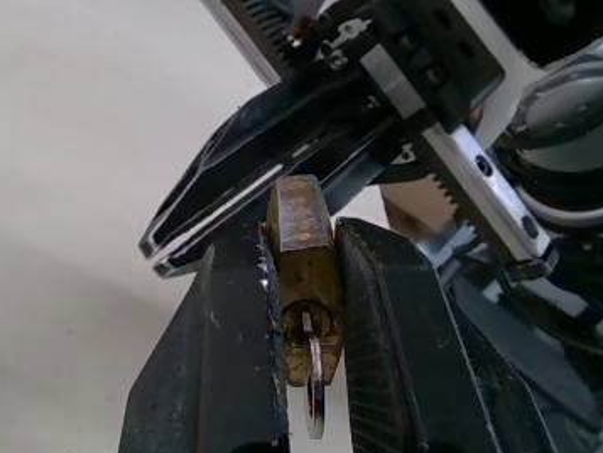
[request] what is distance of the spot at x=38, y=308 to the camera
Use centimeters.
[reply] 24.2 centimeters
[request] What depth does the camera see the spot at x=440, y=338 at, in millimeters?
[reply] 70 millimeters
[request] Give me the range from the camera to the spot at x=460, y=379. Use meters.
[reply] 0.066 meters
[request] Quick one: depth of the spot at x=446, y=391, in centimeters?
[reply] 6.4 centimeters
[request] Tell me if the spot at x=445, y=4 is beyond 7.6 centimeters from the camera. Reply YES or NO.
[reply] YES
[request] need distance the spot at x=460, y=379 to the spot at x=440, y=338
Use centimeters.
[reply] 0.6 centimeters
